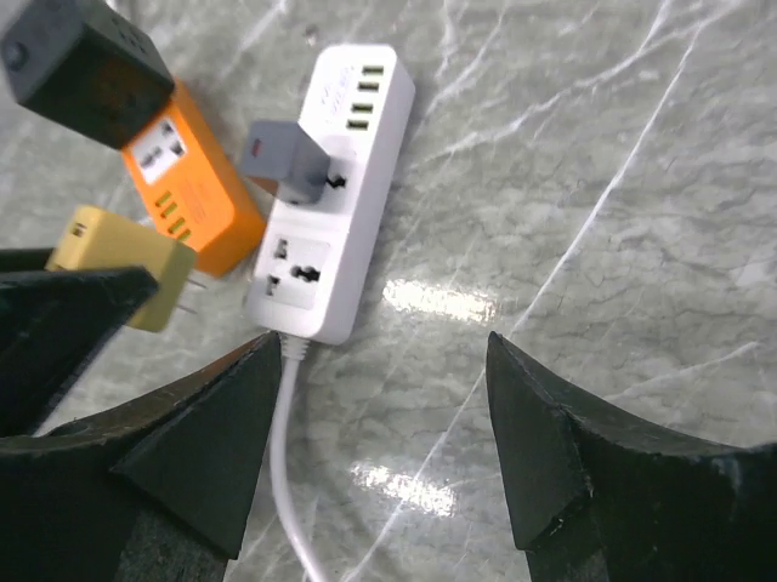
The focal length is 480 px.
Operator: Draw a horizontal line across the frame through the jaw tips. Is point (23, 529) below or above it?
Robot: Point (23, 529) appears below the jaw tips in the frame.
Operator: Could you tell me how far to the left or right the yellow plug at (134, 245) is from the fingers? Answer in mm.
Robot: Roughly 101 mm left.
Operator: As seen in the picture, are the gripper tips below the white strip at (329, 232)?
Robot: Yes.
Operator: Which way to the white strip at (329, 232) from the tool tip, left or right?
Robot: That's left.
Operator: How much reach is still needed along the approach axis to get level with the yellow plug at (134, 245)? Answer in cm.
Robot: 5.3 cm forward.
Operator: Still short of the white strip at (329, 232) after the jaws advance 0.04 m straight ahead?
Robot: yes
